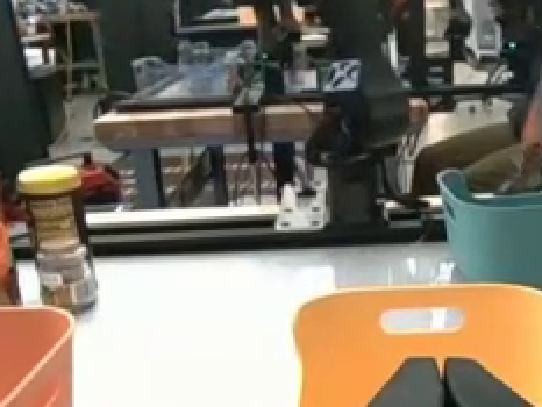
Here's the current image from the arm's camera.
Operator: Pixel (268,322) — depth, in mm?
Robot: Approximately 596 millimeters.
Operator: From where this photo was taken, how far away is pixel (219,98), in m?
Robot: Approximately 1.983 meters.
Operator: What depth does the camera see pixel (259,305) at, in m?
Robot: Approximately 0.630 meters.
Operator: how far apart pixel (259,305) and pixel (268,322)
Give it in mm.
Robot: Approximately 36 millimeters.
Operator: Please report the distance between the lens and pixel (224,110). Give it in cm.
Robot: Approximately 185.6 centimeters.
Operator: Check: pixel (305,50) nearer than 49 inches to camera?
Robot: No.
